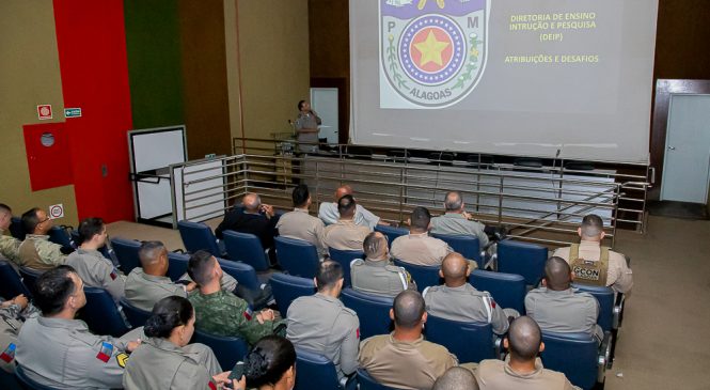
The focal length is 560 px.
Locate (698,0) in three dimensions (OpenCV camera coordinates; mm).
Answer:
(5386, -3044, 8758)

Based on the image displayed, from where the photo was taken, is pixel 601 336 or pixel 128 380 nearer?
pixel 128 380

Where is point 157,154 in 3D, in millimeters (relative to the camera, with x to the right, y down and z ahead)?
(-3149, -647, 8914)

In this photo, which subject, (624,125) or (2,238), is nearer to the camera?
(2,238)

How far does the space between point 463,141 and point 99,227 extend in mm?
5247

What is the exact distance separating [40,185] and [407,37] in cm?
540

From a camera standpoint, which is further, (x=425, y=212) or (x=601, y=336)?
(x=425, y=212)

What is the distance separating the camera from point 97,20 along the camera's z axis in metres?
8.16

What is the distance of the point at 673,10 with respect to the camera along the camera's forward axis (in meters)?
8.95

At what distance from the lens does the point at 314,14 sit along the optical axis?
11.9 m

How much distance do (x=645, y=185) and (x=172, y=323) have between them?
5068 mm

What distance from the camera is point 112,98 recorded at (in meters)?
8.51

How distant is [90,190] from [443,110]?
531 centimetres

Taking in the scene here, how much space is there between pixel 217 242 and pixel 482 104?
4182 mm

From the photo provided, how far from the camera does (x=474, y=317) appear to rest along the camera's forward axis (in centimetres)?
323

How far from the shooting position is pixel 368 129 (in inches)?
346

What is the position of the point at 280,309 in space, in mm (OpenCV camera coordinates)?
(-518, 791, 3871)

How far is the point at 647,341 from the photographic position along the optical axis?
4523mm

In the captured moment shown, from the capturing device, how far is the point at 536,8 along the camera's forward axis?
275 inches

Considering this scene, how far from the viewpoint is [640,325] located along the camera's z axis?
4805 millimetres

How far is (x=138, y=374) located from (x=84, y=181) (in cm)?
658

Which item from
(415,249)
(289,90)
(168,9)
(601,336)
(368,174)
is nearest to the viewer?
(601,336)

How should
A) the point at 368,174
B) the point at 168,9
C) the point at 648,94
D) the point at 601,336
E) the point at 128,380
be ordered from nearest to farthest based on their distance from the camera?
the point at 128,380, the point at 601,336, the point at 648,94, the point at 368,174, the point at 168,9
